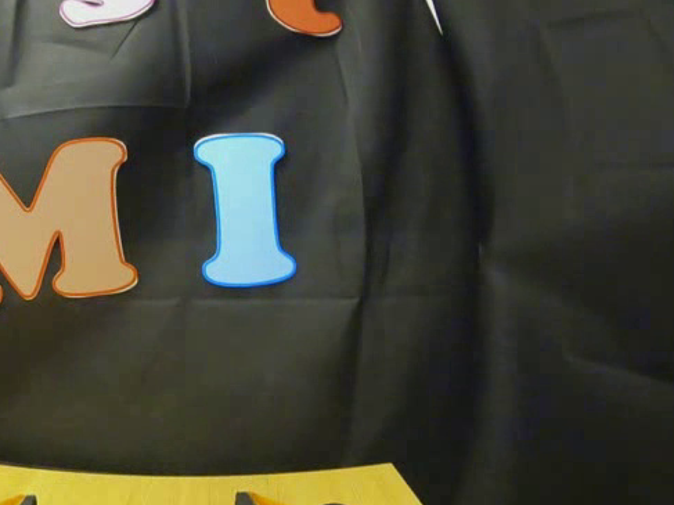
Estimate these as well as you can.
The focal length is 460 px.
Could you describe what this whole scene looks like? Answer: A creased black sheet fills most of the view, with colorful cutout letters on it, including a brown M and a blue I. Parts of other cutouts are cut off at the top edge. A yellow surface shows along the bottom left.
Depth-wise, how much farther is the point at (x=460, y=126) than the point at (x=219, y=259)? Answer: It's 16.7 centimetres farther away.
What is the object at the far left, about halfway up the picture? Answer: It is a brown letter M with an orange outline, partly cut off by the edge of the picture.
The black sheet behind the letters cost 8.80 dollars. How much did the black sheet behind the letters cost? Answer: 8.80 dollars
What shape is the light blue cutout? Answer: A capital letter I
Please tell me the depth of the point at (x=143, y=38) as seen from the camera. Answer: It's about 68.7 centimetres away.
Estimate the distance between the camera and the cloth wall @ (x=501, y=282). Answer: 81.9 centimetres or so.
